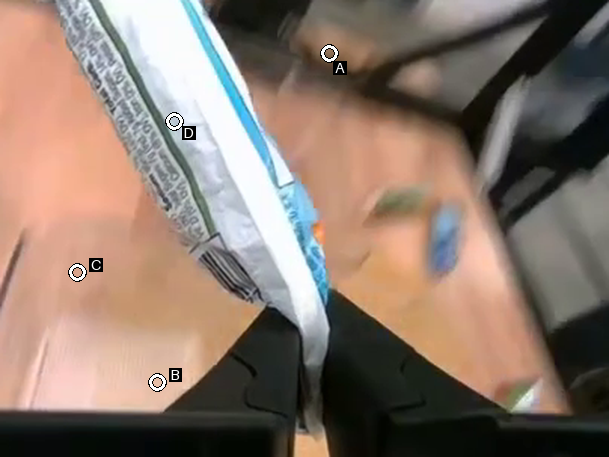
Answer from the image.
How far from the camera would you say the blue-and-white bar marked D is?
90 mm

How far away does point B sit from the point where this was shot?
359 mm

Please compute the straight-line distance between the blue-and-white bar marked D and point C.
341 mm

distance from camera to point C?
383 mm

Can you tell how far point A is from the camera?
780 mm

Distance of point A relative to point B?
595 mm

